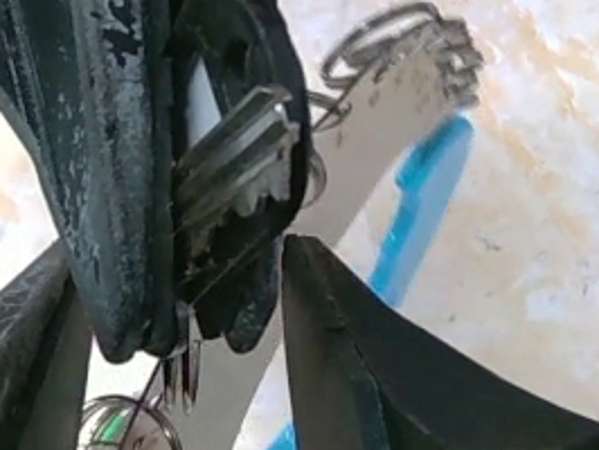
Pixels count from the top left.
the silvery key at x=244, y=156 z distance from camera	2.9 inches
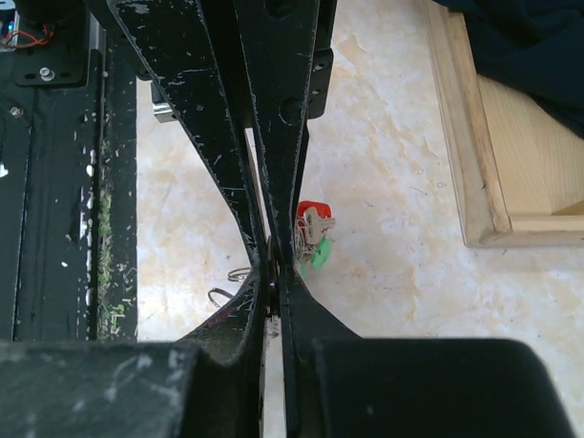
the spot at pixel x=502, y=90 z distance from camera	16.8 inches
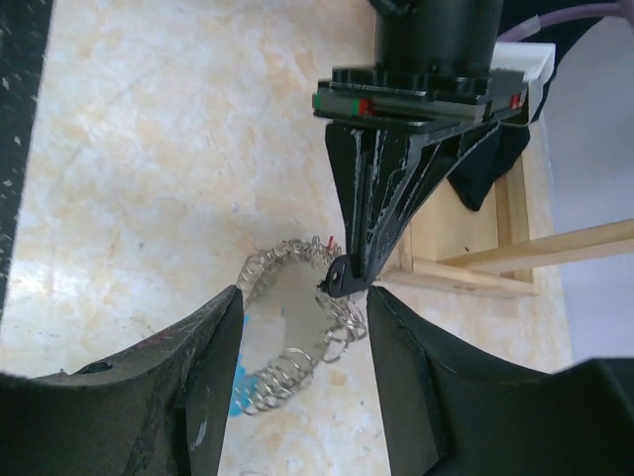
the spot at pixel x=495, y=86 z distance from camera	6.6 inches
